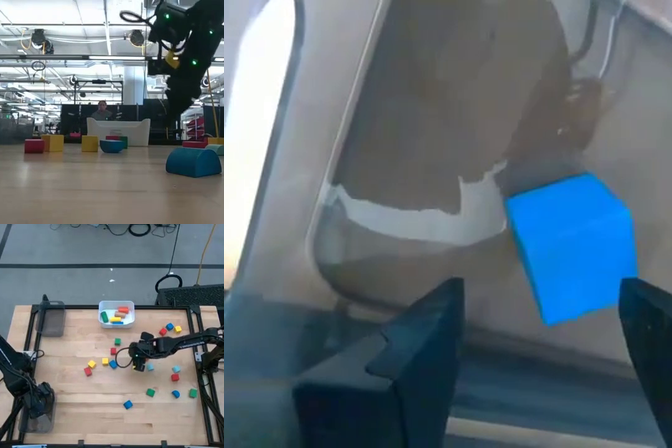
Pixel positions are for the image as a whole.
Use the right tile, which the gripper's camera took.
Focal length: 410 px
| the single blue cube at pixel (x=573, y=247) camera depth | 11.1 cm |
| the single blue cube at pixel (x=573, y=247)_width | 3.1 cm |
